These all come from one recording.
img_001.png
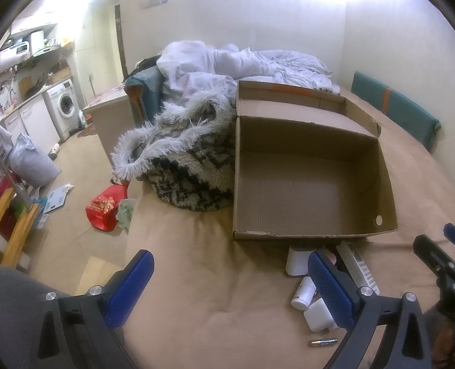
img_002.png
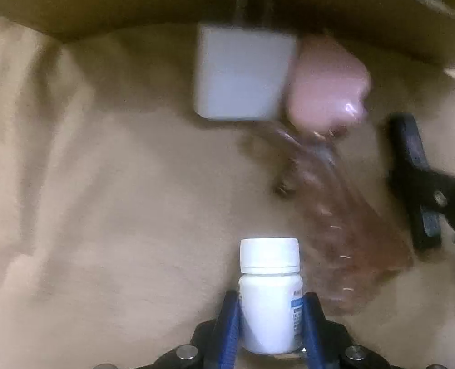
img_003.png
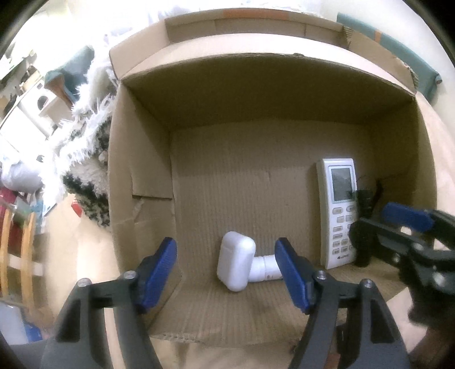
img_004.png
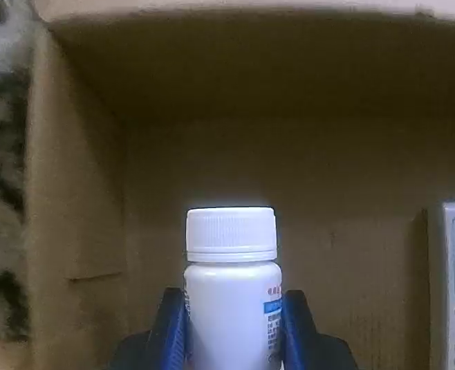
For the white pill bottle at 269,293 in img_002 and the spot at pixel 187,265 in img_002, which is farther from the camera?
I'd go with the spot at pixel 187,265 in img_002.

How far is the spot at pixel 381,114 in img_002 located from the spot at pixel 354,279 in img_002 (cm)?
Roughly 9.6 cm in a straight line.

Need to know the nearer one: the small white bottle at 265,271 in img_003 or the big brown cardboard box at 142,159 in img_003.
The big brown cardboard box is nearer the lens.

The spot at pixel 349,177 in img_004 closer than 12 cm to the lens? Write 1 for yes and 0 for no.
0

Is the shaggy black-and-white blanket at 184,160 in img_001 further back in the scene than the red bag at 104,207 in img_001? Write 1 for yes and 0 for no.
0

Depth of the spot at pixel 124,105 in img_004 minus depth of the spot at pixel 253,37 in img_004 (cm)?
My estimate is 5.4 cm.

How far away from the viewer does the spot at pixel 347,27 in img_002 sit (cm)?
About 12.9 cm from the camera.

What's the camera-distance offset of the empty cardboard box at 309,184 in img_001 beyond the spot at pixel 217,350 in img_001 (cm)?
Estimated 17.6 cm.

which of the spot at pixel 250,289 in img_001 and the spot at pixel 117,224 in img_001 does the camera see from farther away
The more distant is the spot at pixel 117,224 in img_001.

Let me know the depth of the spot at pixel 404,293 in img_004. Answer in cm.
20.7 cm or so.

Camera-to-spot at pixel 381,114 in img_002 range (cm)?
It's roughly 14.3 cm from the lens.

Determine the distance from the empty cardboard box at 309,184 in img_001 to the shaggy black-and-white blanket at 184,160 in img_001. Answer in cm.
They're about 24.3 cm apart.

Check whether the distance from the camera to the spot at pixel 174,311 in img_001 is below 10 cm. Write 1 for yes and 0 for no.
0

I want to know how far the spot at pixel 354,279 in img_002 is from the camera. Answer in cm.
Approximately 12.1 cm.

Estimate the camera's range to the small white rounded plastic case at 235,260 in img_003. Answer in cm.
Estimated at 14.6 cm.

